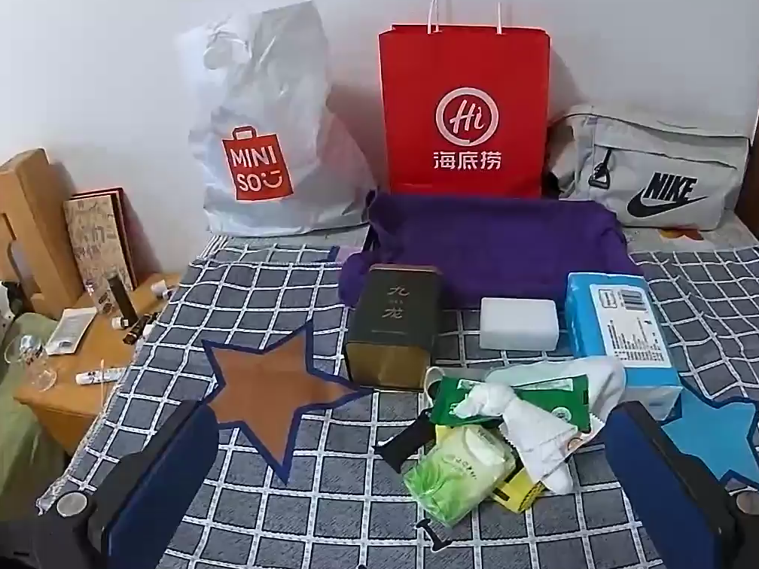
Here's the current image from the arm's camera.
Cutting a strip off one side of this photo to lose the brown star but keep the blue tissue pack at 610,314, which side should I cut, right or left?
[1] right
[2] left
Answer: [2]
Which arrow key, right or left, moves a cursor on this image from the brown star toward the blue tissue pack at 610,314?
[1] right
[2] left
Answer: [1]
